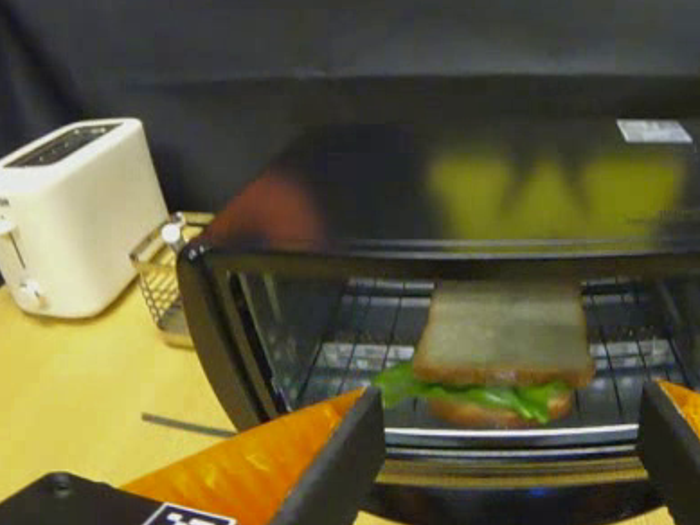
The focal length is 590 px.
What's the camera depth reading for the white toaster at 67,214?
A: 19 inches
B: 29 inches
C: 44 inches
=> A
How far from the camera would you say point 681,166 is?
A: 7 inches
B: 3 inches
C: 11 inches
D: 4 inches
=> C
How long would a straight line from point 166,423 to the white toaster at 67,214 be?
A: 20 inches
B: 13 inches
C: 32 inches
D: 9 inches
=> D
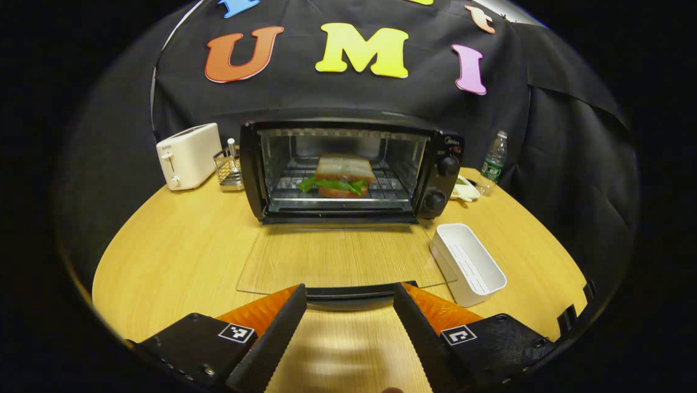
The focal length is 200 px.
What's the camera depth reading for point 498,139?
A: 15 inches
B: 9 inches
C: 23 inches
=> A
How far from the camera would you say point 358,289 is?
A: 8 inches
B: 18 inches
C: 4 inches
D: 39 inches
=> A
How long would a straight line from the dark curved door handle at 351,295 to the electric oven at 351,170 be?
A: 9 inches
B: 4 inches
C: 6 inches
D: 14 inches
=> A
